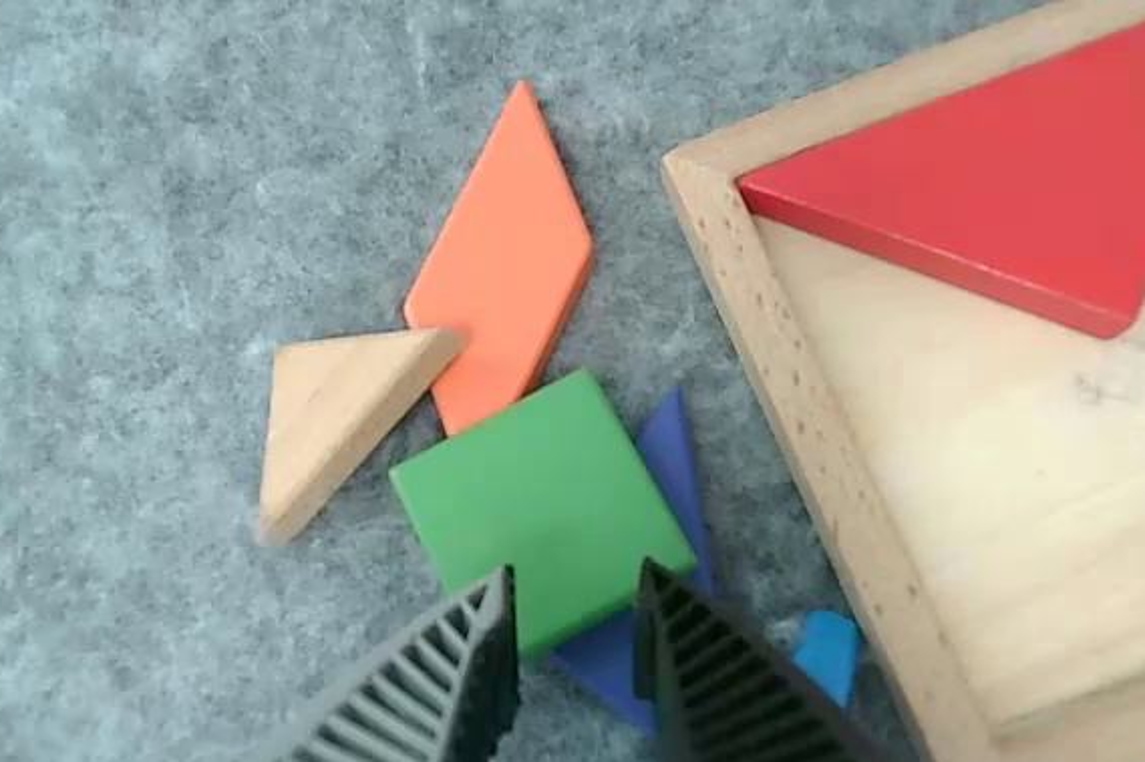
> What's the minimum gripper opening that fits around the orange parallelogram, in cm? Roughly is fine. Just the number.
3
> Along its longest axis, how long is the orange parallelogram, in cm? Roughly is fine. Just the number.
5
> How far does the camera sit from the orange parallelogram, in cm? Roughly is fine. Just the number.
16
